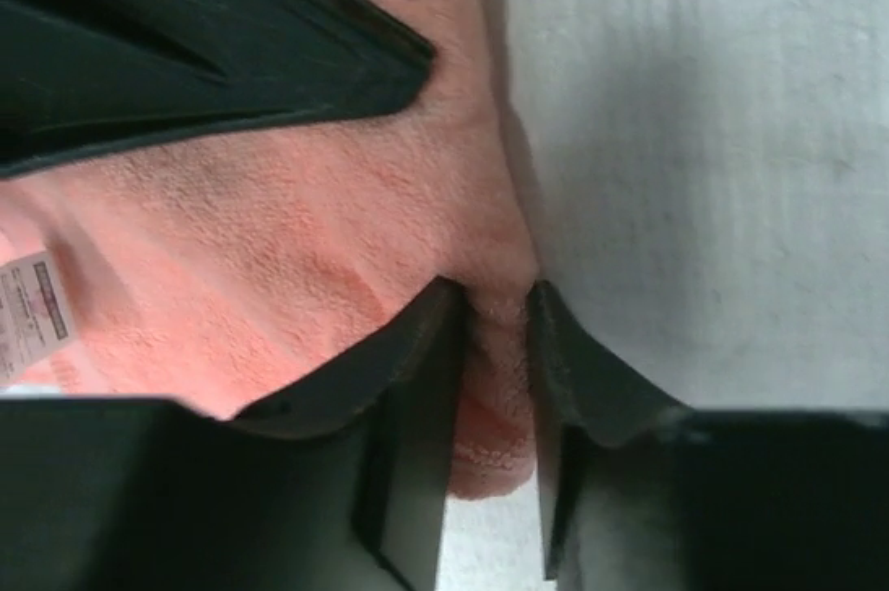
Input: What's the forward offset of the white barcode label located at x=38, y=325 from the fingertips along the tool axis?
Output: 0.9 centimetres
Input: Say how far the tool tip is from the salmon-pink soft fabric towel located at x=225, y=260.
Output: 7.3 centimetres
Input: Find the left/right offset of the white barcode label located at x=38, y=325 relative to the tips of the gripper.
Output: 13.4 centimetres to the left
